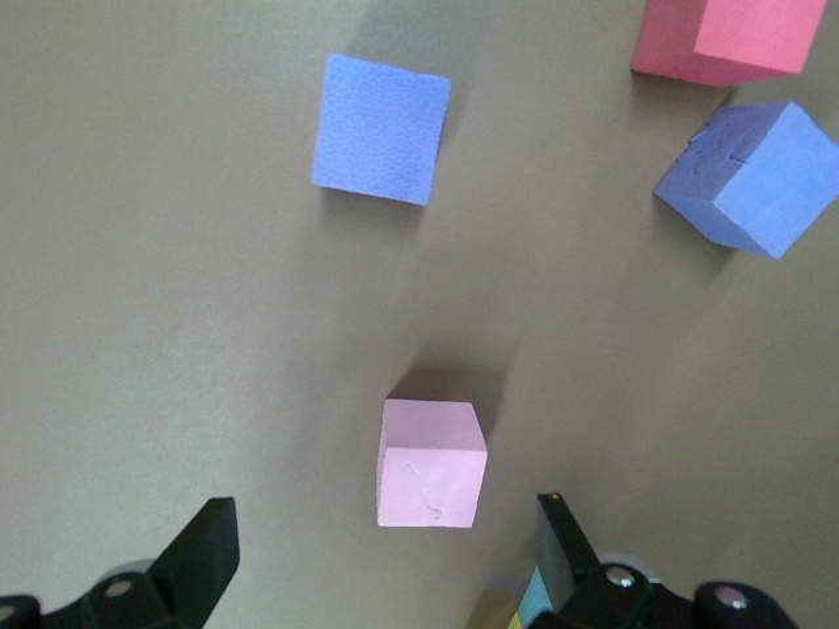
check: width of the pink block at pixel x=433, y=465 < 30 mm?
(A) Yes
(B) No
B
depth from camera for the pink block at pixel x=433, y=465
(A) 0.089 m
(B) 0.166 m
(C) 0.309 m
C
